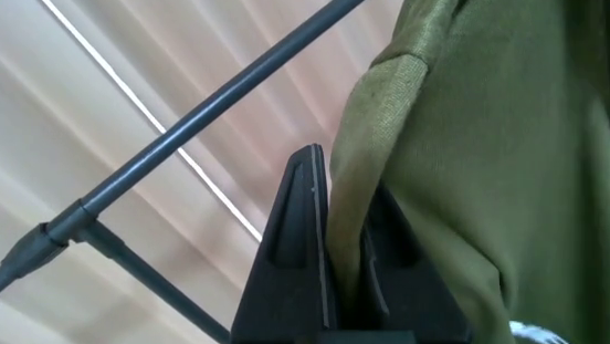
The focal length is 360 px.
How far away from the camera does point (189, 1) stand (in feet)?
1.891

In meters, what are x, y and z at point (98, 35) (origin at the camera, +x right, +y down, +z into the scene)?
(-0.315, -0.208, 0.542)

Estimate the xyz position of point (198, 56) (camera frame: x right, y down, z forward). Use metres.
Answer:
(-0.183, -0.197, 0.612)

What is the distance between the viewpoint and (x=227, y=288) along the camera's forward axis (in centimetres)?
77.0

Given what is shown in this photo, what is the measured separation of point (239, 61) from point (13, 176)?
41.1cm

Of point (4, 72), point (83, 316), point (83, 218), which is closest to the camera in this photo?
point (83, 218)

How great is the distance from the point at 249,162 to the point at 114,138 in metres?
0.239

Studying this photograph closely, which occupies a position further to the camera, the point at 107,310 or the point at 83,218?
the point at 107,310

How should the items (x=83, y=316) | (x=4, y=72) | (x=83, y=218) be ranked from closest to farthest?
(x=83, y=218)
(x=4, y=72)
(x=83, y=316)

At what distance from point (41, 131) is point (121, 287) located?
32.2cm

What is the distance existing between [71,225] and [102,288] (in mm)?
410

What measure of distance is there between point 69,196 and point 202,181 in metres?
0.223

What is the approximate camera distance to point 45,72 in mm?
532

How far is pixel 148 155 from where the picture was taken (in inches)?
13.52

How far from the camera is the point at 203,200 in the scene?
0.707m

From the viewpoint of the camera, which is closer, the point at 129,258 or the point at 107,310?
the point at 129,258

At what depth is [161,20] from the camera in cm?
57.0

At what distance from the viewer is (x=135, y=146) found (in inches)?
24.54

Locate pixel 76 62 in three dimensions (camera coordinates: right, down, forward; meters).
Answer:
(-0.351, -0.168, 0.544)

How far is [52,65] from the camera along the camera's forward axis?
53.3cm

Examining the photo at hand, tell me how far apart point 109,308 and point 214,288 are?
0.662 ft

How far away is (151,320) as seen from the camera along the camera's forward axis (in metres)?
0.734
